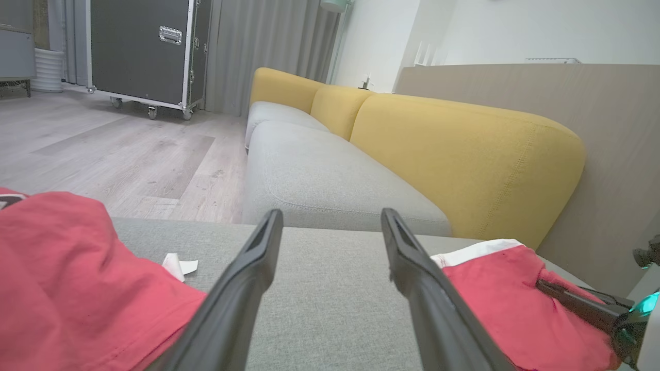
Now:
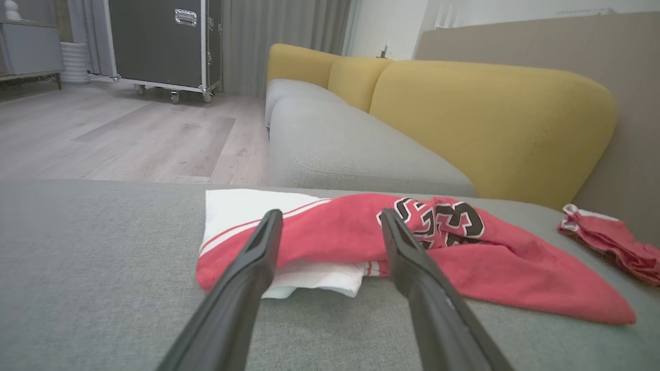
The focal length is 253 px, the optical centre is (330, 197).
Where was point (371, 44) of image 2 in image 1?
[354, 75]
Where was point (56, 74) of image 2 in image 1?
[27, 81]
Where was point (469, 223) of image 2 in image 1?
hidden
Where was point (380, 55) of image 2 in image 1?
[362, 86]
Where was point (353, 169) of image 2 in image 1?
[329, 203]
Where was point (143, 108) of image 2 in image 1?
[117, 122]
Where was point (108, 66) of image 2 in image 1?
[83, 77]
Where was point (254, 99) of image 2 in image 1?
[237, 119]
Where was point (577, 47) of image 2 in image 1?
[545, 92]
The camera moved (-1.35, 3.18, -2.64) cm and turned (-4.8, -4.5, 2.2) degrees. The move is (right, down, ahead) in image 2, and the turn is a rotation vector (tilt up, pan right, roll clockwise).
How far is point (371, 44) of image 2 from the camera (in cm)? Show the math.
Match in image 1: (354, 75)
Lens distortion: small
Corrected for the turn = (354, 75) rotated by (4.8, 4.5, -2.2) degrees = (370, 45)
Disparity in x = 370 - 371 = -1 px, too small to triangulate
Depth by eye ≈ 237.7 cm
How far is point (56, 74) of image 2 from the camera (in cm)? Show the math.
Match in image 1: (27, 81)
Lens distortion: too large to triangulate
Depth by eye ≈ 190.2 cm
